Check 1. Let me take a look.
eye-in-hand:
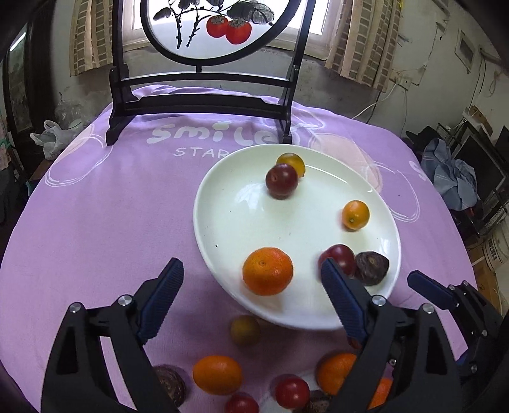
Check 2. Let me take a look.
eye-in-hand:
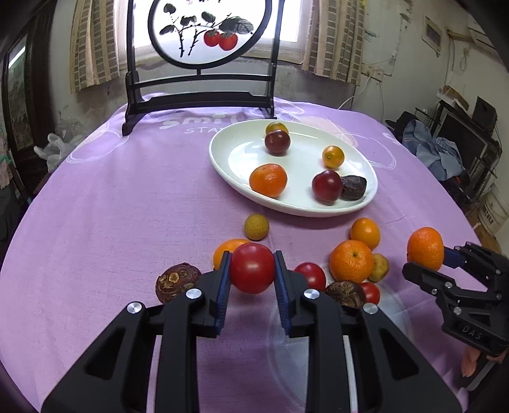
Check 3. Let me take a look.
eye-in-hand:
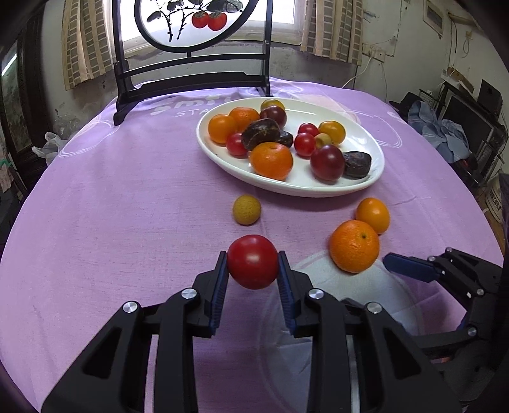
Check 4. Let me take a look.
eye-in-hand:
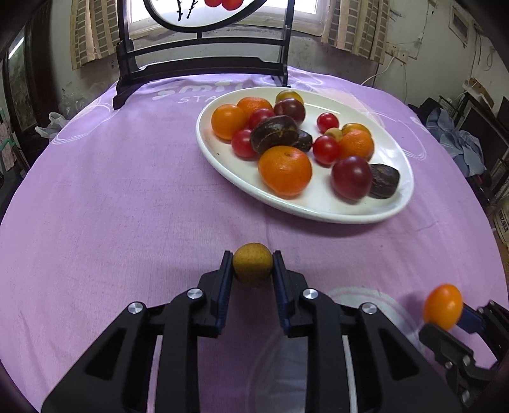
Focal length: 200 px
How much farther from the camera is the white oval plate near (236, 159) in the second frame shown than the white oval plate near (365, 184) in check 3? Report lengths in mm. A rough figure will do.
121 mm.
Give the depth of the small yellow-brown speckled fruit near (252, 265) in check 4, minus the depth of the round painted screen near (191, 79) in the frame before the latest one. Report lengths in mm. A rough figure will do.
-255 mm.
